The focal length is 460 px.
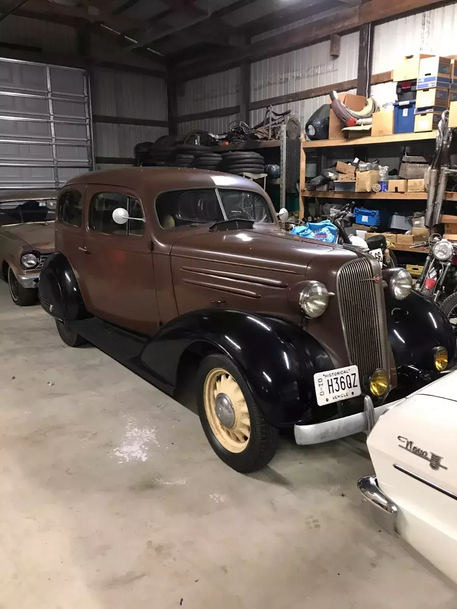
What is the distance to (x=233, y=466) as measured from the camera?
2.69m

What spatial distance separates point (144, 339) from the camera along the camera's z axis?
3768mm

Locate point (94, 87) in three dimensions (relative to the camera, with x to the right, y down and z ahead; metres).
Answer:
(-3.40, -5.53, 11.65)

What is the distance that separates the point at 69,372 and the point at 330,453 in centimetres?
251

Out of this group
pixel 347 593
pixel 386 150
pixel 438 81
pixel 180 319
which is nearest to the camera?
pixel 347 593

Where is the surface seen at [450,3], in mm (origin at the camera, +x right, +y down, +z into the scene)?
(2980, -4036, 6148)

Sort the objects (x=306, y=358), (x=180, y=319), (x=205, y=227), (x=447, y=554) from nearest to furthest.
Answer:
1. (x=447, y=554)
2. (x=306, y=358)
3. (x=180, y=319)
4. (x=205, y=227)

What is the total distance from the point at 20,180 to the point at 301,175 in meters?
6.80

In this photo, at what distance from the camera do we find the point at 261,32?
953cm

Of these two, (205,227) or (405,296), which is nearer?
(405,296)

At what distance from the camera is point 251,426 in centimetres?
247

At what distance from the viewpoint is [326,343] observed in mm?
2576

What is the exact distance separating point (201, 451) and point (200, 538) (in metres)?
0.74

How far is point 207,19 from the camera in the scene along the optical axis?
30.7 ft

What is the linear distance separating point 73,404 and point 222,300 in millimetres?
1521

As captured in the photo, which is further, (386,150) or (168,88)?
(168,88)

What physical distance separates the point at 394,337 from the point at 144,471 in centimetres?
175

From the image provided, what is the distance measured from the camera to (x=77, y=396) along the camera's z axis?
3736mm

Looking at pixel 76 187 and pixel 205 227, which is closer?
pixel 205 227

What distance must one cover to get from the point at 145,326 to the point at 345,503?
211 centimetres

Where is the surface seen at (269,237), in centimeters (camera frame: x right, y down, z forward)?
(28, -46, 316)

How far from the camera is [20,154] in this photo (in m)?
10.7

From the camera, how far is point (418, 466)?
5.20 feet
